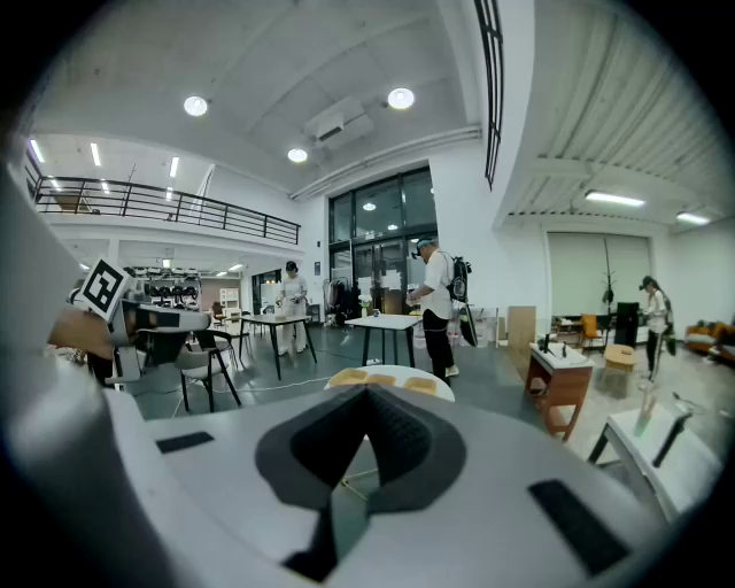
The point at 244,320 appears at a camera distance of 7.6 feet.
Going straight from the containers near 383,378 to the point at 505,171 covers 8.8 feet.
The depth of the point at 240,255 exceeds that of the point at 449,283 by 9.4 feet.
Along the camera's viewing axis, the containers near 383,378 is 2.2 feet out.
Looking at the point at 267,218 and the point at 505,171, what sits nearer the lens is the point at 505,171.
